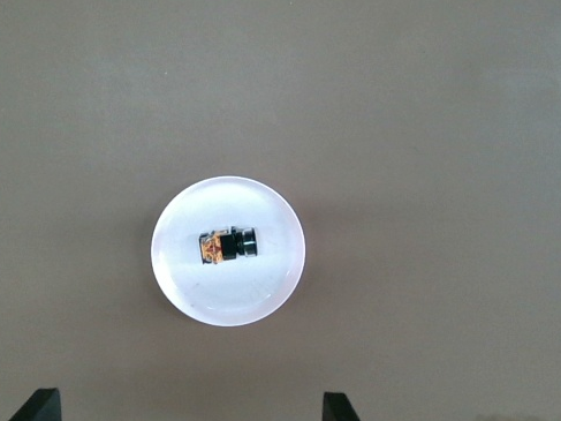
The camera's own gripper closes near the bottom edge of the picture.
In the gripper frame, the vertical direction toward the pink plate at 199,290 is down.
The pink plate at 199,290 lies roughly 39.5 centimeters from the fingertips.
